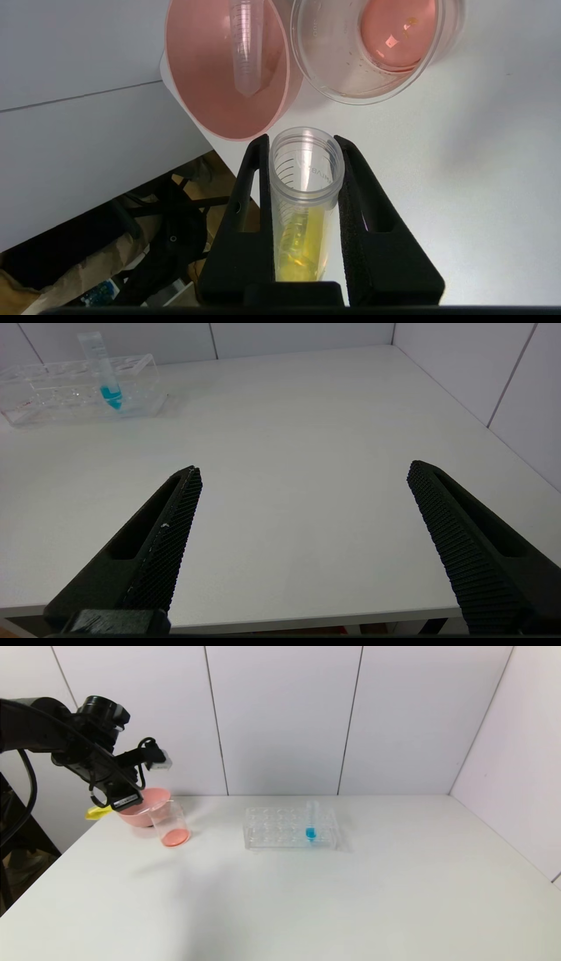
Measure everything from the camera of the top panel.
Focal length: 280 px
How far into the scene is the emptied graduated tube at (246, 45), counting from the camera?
Around 10.9 inches.
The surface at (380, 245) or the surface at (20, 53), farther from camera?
The surface at (20, 53).
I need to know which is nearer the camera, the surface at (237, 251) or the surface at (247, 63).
The surface at (237, 251).
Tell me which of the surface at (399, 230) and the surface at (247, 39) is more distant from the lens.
The surface at (247, 39).
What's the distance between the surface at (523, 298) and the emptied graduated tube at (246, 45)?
Around 13.4 inches.
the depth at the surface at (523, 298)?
Around 9.7 inches.
